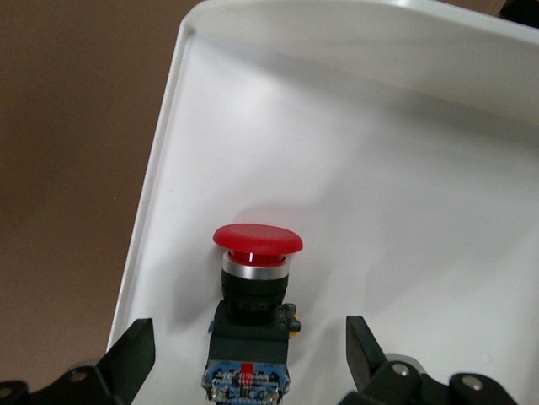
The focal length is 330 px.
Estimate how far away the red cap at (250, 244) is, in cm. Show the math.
Physical size ≈ 3.7 cm
Endpoints: (213, 241), (301, 249)
Apparent size = √((301 - 213)² + (249 - 241)²) = 88 px
Distance = focal length × physical size / apparent size = 330 × 3.7 / 88 = 13.9 cm
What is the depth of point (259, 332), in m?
0.135
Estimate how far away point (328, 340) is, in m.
0.173
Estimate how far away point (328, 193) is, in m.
0.165
